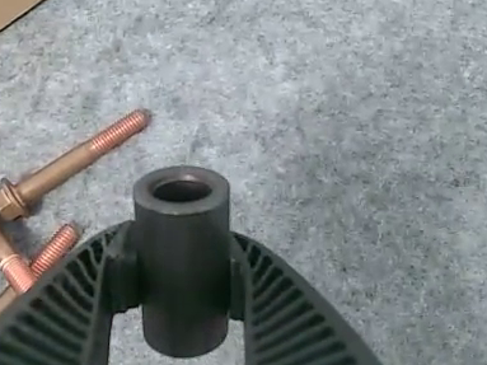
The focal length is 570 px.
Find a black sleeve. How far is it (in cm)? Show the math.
Location: (182, 291)
Edge pixels: (179, 165), (184, 356)
Size in the image = sqrt((184 - 179)^2 + (356 - 165)^2) = 191 px
True size: about 4.2 cm
Distance = focal length * true size / size in the image = 570 * 4.2 / 191 = 12.5 cm
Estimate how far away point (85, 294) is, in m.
0.11
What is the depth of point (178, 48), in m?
0.28
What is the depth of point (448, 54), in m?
0.26
